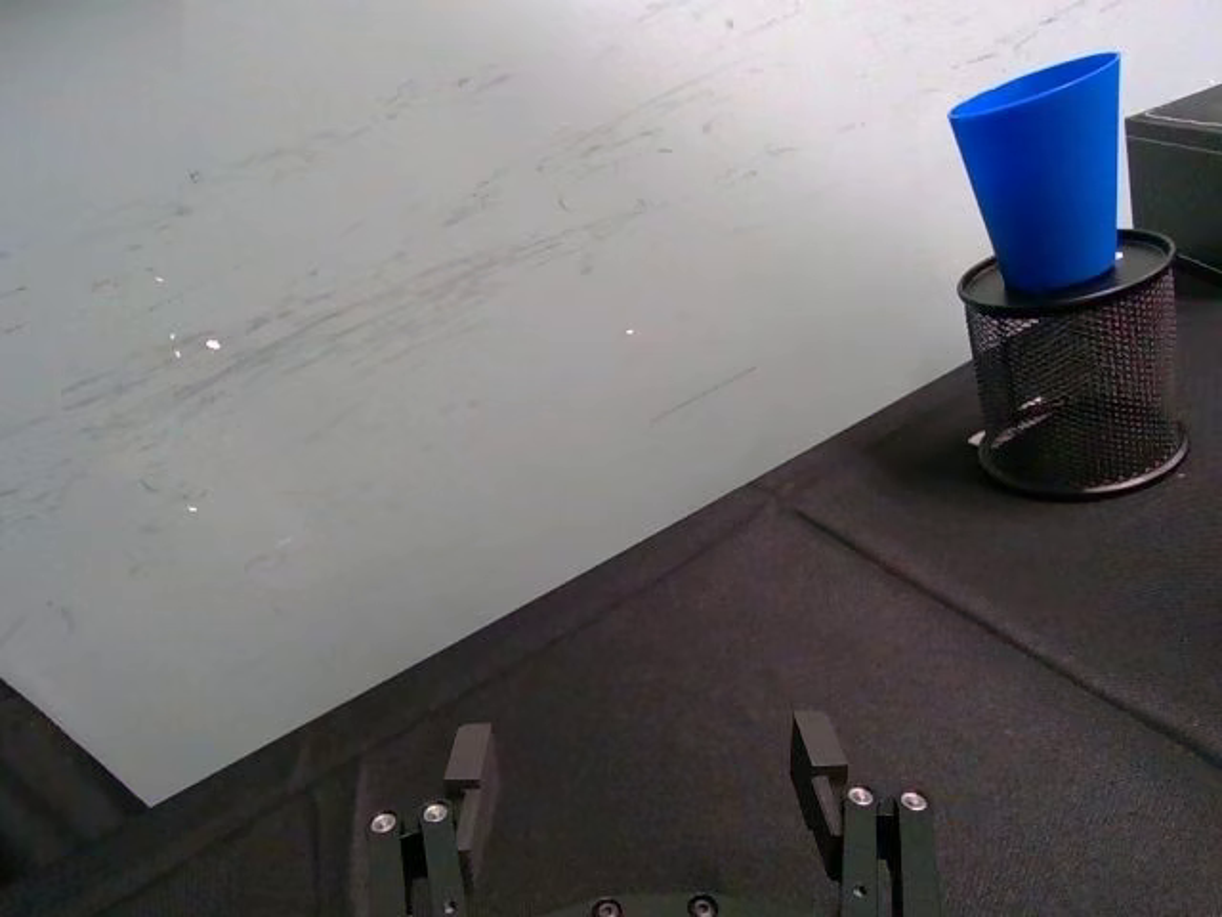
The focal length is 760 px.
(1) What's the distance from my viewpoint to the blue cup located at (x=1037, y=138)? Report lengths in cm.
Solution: 29.3
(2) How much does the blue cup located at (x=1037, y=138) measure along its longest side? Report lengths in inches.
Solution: 3.7
